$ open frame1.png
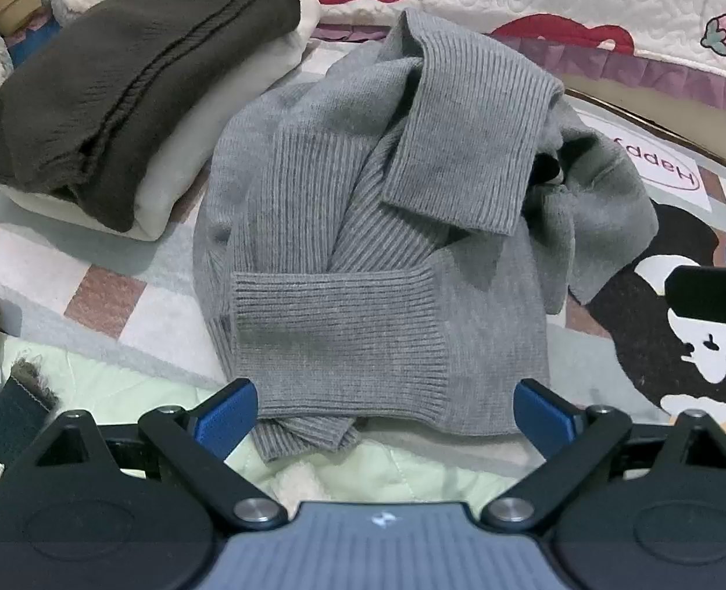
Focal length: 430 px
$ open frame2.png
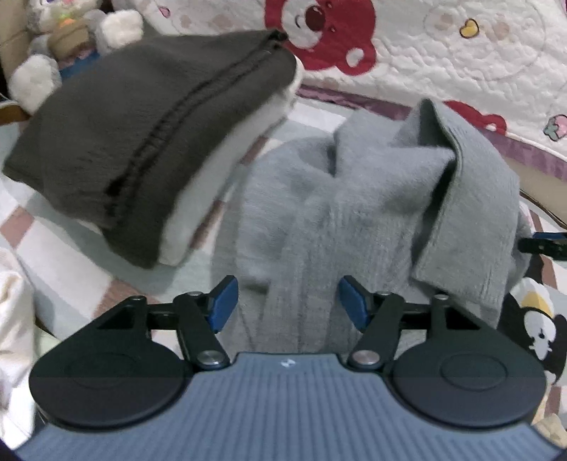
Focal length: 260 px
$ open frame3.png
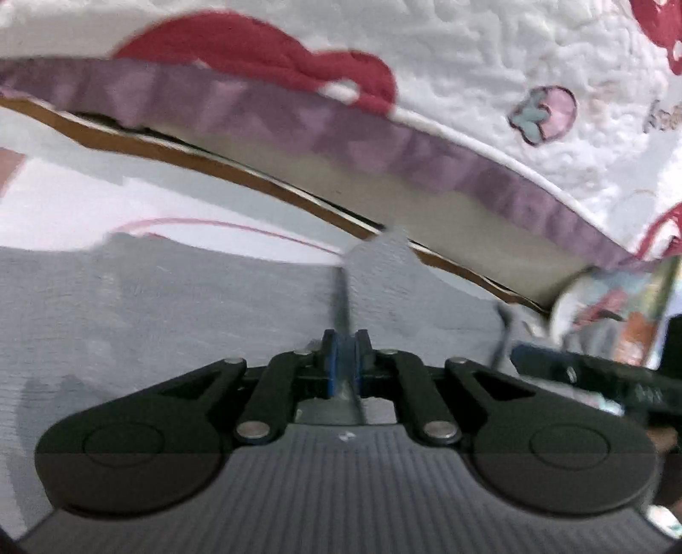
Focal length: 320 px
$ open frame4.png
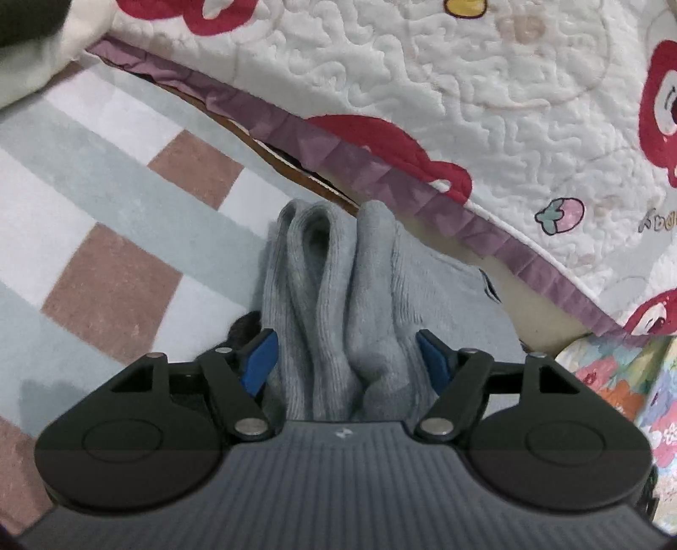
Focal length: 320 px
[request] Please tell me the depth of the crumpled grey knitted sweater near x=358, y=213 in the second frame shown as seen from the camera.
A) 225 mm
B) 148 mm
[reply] B
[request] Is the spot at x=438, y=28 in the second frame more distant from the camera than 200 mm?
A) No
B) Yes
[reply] B
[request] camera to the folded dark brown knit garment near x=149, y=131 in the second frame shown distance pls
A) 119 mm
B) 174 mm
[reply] B
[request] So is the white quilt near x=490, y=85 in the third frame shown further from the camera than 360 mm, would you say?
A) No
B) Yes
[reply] A
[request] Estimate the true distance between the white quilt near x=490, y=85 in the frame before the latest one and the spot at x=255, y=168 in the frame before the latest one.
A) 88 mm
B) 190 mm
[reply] B
